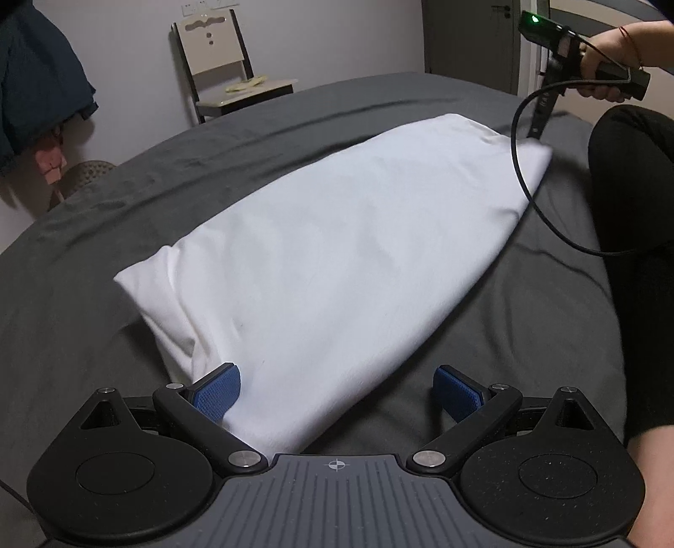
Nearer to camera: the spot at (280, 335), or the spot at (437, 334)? spot at (280, 335)
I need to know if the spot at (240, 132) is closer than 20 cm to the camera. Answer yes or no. No.
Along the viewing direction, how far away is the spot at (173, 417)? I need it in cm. 7.7
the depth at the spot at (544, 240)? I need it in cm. 23.3
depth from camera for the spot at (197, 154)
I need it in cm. 45.5
